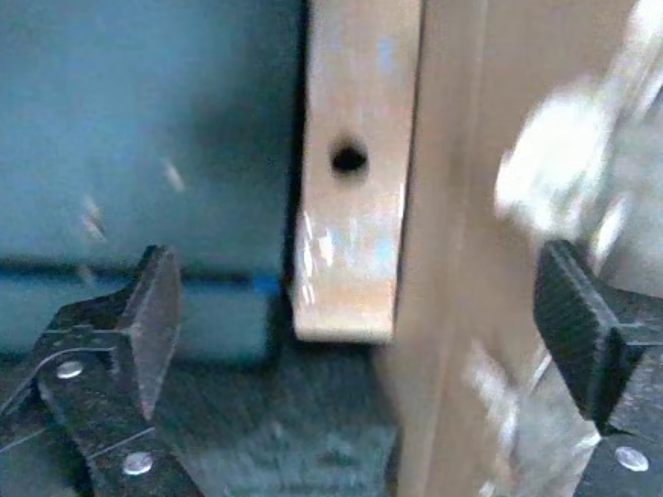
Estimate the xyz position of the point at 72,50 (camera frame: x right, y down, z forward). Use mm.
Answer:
(-122, -93, 307)

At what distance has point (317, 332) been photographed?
0.33 meters

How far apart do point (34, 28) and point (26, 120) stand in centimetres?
4.4

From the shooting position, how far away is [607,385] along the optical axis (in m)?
0.12

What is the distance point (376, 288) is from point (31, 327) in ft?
0.59

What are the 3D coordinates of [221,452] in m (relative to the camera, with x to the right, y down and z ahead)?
(-0.046, 0.085, 0.278)

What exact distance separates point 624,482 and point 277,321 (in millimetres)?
271

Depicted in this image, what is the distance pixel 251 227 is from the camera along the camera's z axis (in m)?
0.34

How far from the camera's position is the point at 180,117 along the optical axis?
32.0 cm

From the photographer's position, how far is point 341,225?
309 millimetres

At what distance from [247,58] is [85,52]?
0.249 ft

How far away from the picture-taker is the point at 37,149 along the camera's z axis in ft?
1.05

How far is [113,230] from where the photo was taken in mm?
334

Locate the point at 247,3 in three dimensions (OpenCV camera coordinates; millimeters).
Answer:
(-39, -114, 305)

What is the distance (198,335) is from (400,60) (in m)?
0.17

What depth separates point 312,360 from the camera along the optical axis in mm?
342

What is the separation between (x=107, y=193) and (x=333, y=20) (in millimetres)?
141

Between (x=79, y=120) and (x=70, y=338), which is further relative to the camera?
(x=79, y=120)

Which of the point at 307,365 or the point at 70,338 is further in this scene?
the point at 307,365

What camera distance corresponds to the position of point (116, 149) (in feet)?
1.06
